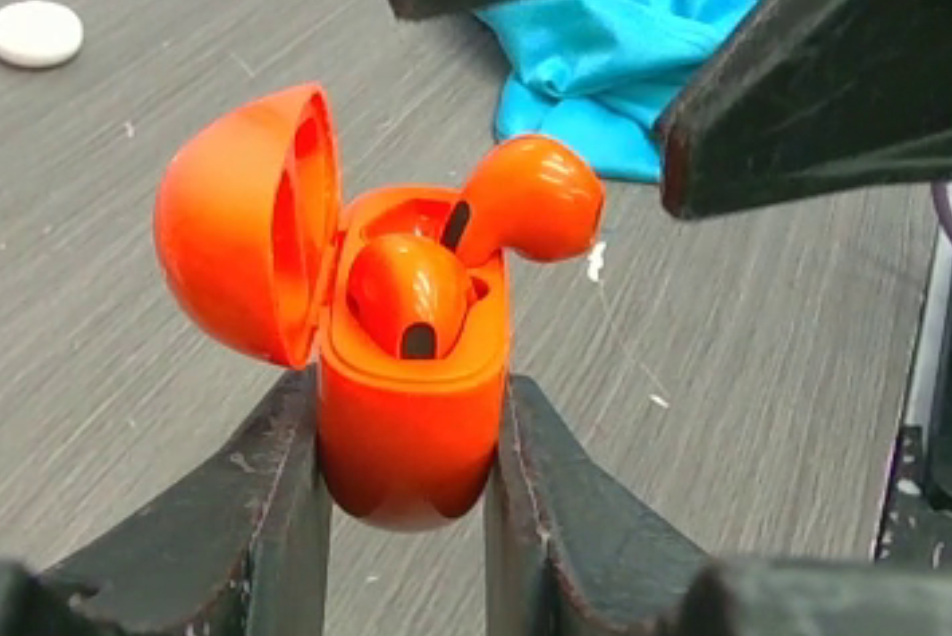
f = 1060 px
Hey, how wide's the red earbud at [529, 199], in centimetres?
1.6 centimetres
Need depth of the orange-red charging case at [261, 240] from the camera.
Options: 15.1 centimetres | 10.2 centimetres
10.2 centimetres
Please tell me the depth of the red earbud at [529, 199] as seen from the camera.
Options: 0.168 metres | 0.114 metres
0.114 metres
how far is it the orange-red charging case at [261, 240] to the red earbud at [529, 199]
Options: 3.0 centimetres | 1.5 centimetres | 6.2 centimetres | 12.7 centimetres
3.0 centimetres
